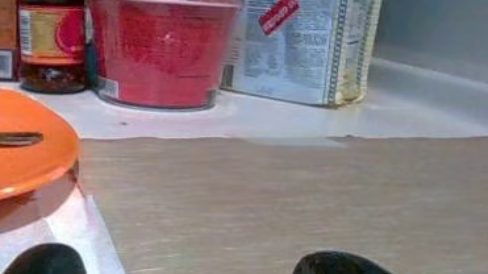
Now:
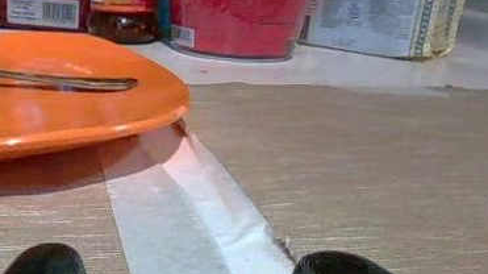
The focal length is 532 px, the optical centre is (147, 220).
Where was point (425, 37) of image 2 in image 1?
[336, 87]
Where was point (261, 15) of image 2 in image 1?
[179, 69]
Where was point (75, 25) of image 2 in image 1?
[8, 75]
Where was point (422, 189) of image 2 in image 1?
[288, 247]
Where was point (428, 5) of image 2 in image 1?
[336, 58]
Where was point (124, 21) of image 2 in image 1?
[53, 73]
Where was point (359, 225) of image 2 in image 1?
out of view
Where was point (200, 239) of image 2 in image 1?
out of view
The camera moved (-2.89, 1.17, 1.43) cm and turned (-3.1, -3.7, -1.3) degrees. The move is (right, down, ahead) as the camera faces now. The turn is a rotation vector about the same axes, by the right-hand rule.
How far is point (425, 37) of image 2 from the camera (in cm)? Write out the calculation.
In image 1: (336, 87)
Lens distortion: small
With the camera's turn undone = (336, 87) rotated by (3.1, 3.7, 1.3) degrees = (382, 57)
Disparity in x = 382 - 425 = -43 px
Pixels from centre = 382 - 147 = 235 px
Depth = (focal length * move right - pixels from centre * move ahead) / disparity = (532 * (-2.89) - 235 * 1.43) / (-43) = (-1537.48 - 336.05) / (-43) = -1873.53 / (-43) = 43.6 cm
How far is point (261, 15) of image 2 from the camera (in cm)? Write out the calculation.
In image 1: (179, 69)
Lens distortion: small
With the camera's turn undone = (179, 69) rotated by (3.1, 3.7, 1.3) degrees = (218, 37)
Disparity in x = 218 - 261 = -43 px
Pixels from centre = 218 - 147 = 71 px
Depth = (focal length * move right - pixels from centre * move ahead) / disparity = (532 * (-2.89) - 71 * 1.43) / (-43) = (-1537.48 - 101.53) / (-43) = -1639.01 / (-43) = 38.1 cm
